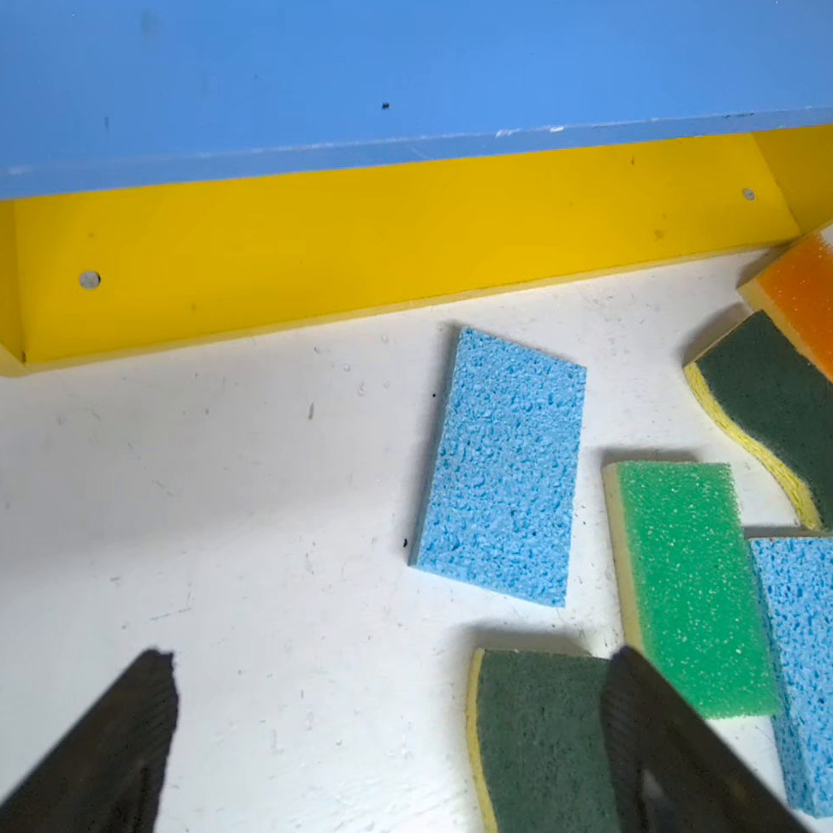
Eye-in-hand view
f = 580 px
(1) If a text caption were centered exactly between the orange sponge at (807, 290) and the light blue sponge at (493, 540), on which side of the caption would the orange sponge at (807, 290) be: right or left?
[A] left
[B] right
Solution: B
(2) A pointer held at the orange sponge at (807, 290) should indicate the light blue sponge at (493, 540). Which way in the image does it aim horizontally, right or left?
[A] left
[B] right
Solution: A
